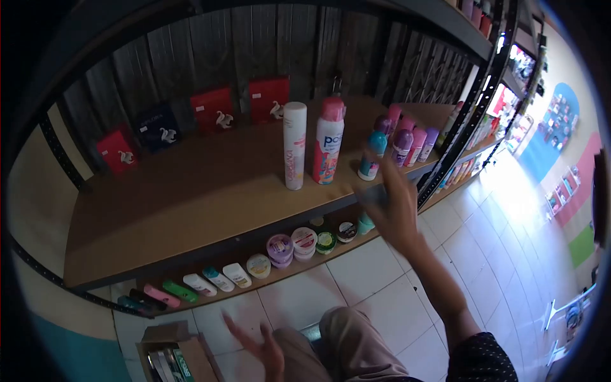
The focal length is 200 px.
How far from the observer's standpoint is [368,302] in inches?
26.22

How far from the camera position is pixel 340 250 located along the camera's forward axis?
2.351 ft

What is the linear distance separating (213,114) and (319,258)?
58.5cm

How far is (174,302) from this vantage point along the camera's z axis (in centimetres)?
50.6

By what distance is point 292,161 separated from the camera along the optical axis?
1.044 ft

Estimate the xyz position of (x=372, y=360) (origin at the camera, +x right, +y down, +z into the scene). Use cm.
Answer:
(17.9, 44.4, 37.5)

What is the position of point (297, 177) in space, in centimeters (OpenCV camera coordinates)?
(-1.6, -3.6, 35.0)

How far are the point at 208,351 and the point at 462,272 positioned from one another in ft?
3.995

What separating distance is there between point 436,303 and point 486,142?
1064mm

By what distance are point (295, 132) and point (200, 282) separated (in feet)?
1.742

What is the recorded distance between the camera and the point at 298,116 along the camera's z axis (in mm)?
258

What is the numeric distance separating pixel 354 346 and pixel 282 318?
0.996ft

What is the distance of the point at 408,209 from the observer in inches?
8.31

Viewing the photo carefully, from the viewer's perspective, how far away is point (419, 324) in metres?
0.550

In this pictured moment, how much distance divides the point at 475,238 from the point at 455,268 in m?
0.302

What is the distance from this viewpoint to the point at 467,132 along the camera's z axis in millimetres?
450

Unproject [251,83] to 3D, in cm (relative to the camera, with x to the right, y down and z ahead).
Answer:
(-17.9, -36.8, 53.8)

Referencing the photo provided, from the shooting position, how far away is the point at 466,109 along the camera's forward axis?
1.130 feet
